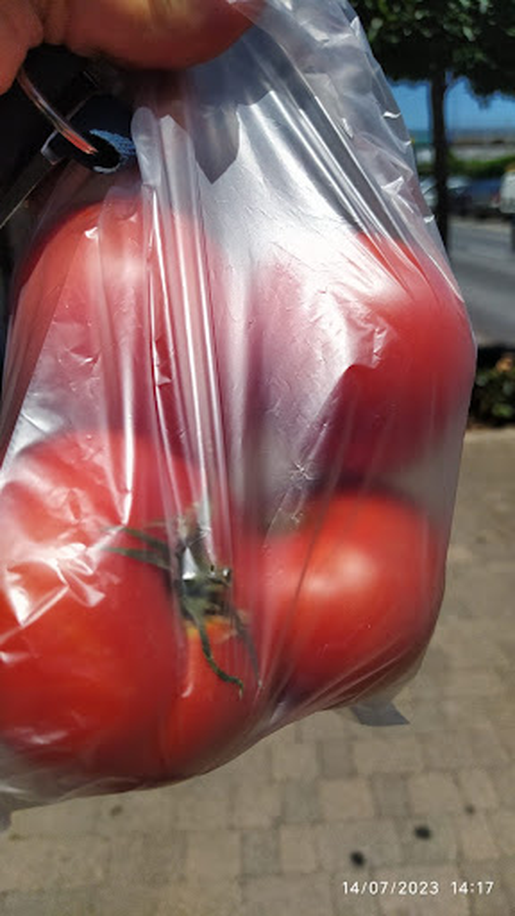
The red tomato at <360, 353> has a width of 6.9 centimeters.
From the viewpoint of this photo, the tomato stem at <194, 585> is 35.3 centimeters away.
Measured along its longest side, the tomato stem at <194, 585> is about 5.2 centimeters.
